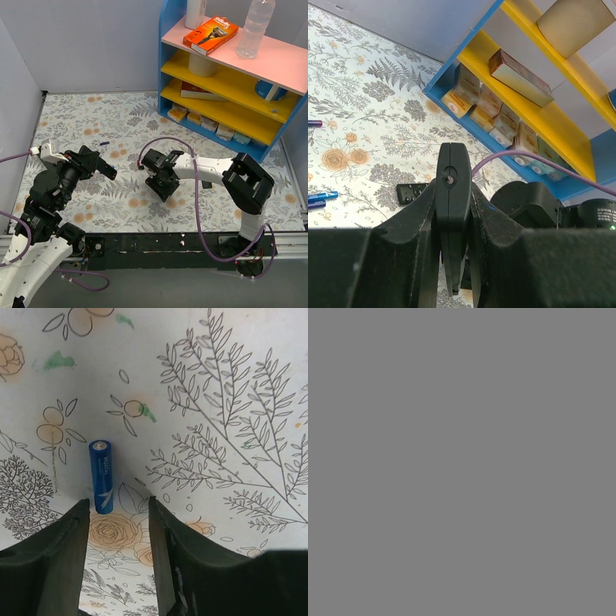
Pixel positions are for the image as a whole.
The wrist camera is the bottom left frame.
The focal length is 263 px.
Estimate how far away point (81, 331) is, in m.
0.095
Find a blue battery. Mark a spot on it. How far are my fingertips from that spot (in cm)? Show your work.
Where the fingertips would meet: pixel (119, 504), depth: about 14.9 cm
Blue battery: pixel (101, 476), depth: about 13.0 cm
Ahead = object depth - fingertip depth = 13.0 - 14.9 = -1.9 cm
Right of the fingertips: about -0.8 cm
Down from the fingertips: about -1.6 cm
Total distance = sqrt(ahead^2 + right^2 + down^2) = sqrt((-1.9)^2 + (-0.8)^2 + (-1.6)^2) = 2.6 cm
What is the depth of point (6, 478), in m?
0.145
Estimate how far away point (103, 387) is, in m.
0.108
